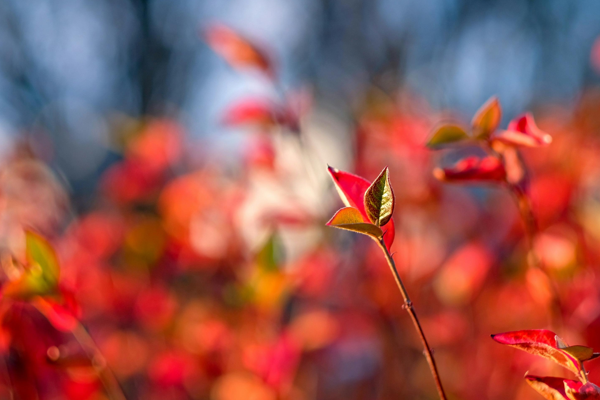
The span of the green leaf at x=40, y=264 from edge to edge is 0.5 inches.
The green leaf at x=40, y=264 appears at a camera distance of 12.4 inches.
